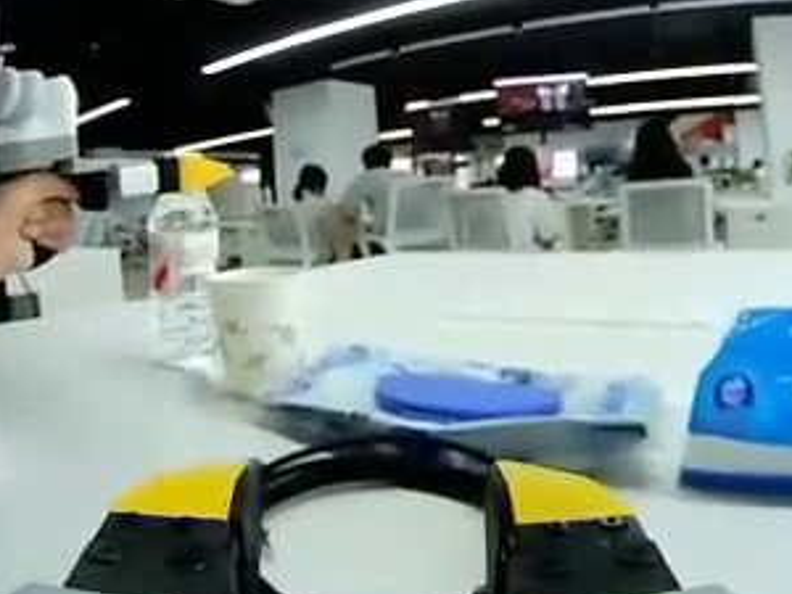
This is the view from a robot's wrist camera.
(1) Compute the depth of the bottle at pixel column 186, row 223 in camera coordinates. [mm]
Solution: 435
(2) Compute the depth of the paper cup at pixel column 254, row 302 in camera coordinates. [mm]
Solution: 355
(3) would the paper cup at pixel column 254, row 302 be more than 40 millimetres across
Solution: Yes
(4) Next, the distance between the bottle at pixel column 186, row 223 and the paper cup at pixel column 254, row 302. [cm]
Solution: 12.0
